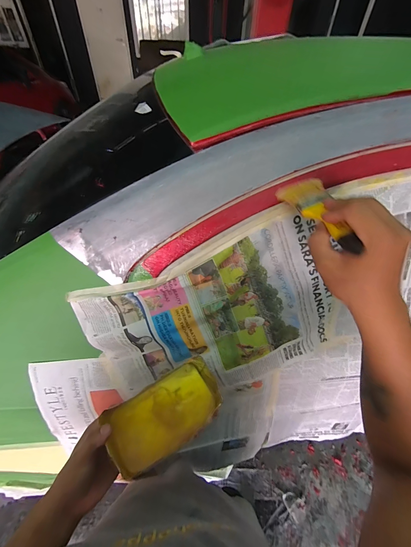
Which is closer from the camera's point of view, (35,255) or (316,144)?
(316,144)

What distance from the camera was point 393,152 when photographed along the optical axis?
0.38 m

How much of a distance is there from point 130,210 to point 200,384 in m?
0.33

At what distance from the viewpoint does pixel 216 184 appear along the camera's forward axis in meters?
0.37

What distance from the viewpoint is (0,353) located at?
497mm

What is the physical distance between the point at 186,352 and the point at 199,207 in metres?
0.27

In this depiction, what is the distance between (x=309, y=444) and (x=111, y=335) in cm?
140.3

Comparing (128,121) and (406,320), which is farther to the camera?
(128,121)

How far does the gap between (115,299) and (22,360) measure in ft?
0.98

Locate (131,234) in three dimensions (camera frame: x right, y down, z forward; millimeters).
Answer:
(-121, -63, 391)

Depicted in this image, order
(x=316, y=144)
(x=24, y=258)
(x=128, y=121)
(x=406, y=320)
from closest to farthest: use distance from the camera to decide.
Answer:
(x=406, y=320) < (x=316, y=144) < (x=24, y=258) < (x=128, y=121)

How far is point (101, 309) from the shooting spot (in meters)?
0.42

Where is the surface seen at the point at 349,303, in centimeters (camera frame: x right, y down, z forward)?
(17.0, 3.5, 28.3)

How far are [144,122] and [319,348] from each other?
0.69 m

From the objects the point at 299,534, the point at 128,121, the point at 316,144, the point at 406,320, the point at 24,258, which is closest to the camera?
the point at 406,320

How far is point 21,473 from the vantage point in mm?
741

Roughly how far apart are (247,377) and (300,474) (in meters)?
1.17

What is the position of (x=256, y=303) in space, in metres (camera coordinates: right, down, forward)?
(0.095, 0.056, 0.446)

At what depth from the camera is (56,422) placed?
509 mm

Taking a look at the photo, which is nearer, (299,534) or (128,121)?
(128,121)

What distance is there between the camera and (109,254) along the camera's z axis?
1.308 feet

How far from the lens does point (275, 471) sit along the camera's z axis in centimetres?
123.1

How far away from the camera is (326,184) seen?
1.237ft
